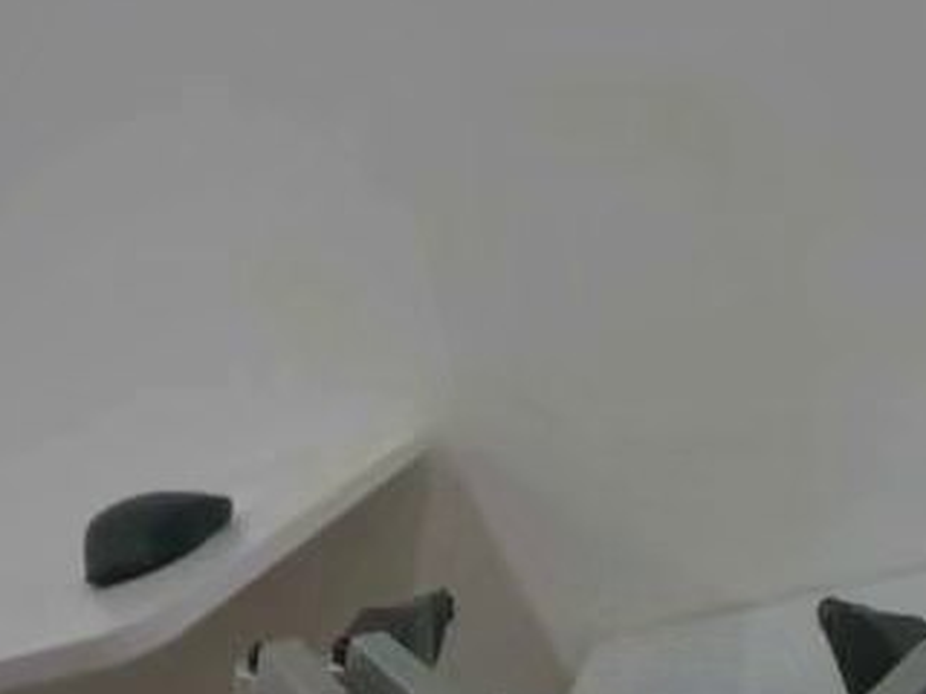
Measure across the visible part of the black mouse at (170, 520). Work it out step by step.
Physical span ~ 8.5 cm
Endpoints: (85, 559), (222, 497)
Apparent span = sqrt((222 - 85)**2 + (559 - 497)**2) = 150 px
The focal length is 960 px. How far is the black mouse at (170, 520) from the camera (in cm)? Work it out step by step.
Depth = focal length * physical span / apparent span = 960 * 8.5 / 150 = 54.4 cm
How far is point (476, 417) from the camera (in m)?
0.745
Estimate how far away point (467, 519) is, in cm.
76.6
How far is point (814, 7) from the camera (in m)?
0.632
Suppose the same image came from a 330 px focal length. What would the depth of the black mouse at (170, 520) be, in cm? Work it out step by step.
Depth = focal length * physical span / apparent span = 330 * 8.5 / 150 = 18.7 cm
